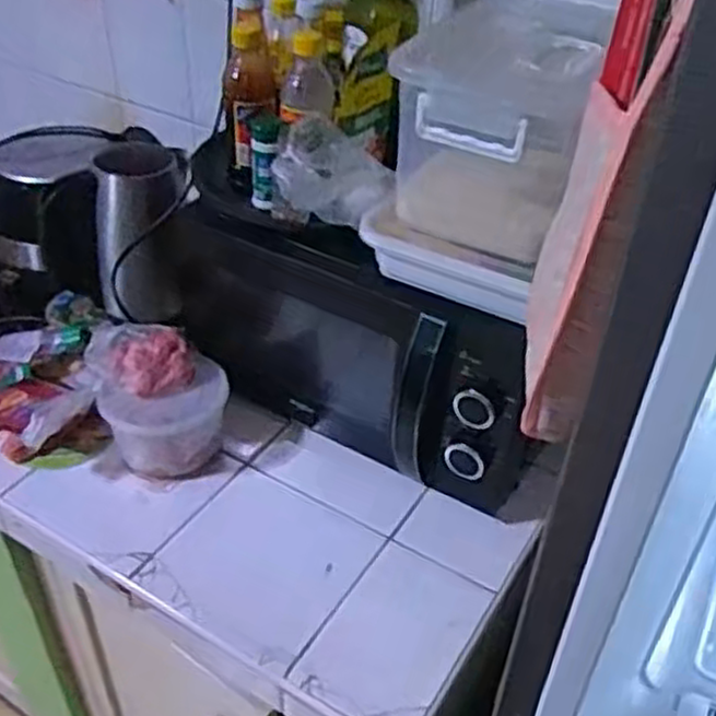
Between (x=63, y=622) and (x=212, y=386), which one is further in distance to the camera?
(x=63, y=622)

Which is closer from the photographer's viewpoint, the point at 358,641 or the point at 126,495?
the point at 358,641

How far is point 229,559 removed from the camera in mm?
878

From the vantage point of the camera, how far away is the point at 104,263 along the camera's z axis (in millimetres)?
1126

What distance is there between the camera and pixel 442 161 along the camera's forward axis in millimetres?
776

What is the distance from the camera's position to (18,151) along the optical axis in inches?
51.39

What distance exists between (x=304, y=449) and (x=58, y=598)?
435mm

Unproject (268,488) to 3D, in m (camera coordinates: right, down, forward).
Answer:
(-0.107, 0.156, 0.969)

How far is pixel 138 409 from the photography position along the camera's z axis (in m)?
0.93

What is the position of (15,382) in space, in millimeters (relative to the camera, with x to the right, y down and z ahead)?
(-422, 30, 999)

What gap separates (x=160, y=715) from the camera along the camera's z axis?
1.53 meters

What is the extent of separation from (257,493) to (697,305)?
0.74 meters

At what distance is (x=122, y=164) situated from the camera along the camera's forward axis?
106.4 centimetres

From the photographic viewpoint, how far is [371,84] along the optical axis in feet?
2.88

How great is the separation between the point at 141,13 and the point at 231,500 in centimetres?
77.0

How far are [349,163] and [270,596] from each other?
45.6 centimetres

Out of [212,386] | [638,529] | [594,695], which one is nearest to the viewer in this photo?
[638,529]

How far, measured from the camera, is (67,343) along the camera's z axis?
109.6 cm

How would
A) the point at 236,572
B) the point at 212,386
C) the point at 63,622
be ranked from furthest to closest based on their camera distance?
the point at 63,622 → the point at 212,386 → the point at 236,572

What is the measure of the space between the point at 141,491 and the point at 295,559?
0.21 meters

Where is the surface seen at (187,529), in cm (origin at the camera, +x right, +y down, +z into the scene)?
(-19.2, 19.3, 91.2)

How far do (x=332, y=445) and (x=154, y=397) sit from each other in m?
0.23
